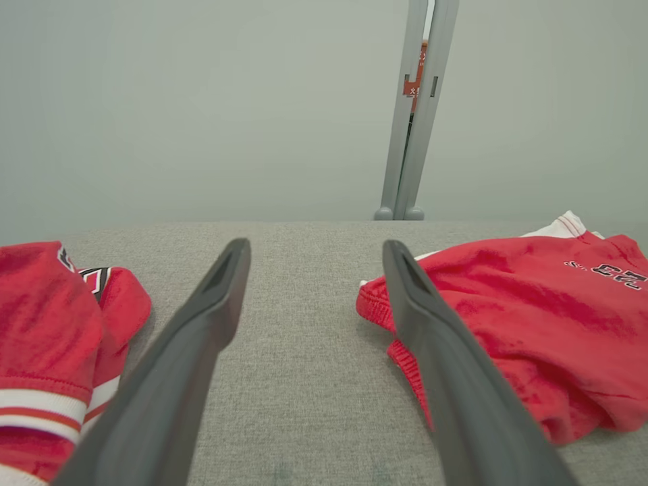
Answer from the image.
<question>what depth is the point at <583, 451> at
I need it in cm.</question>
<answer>approximately 18.0 centimetres</answer>
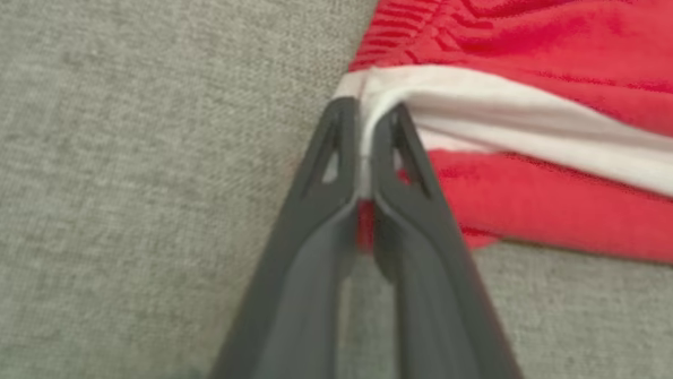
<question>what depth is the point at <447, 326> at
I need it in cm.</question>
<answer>approximately 6.6 centimetres</answer>
